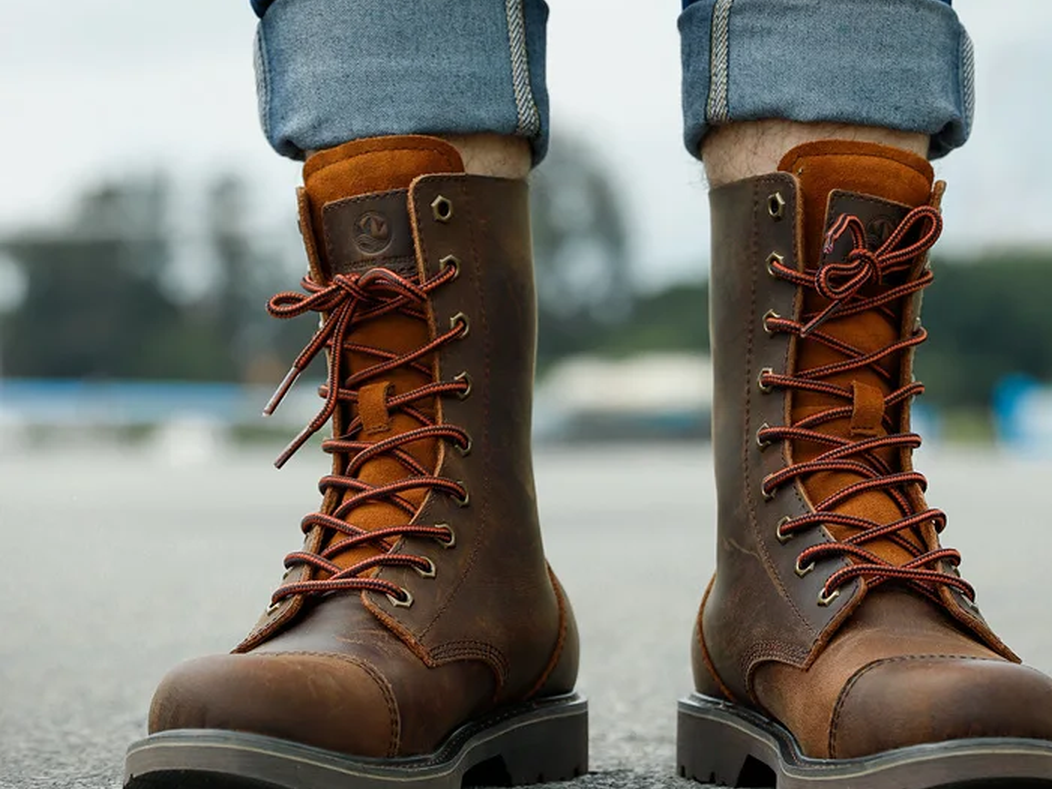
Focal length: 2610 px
From where the picture was taken, the boot toe cap at (284, 701) is about 1117 mm away.
The boot toe cap at (284, 701) lies at a distance from the rolled jean cuff at (402, 62) of about 310 mm.
Relative to the camera, the rolled jean cuff at (402, 62) sits at a depth of 1229 mm.
The direct distance between the brown leather boot at (395, 521) and the boot outsole tread at (353, 776) works out to 137 mm.
The camera is separated from the brown leather boot at (395, 521) by 1214 mm.
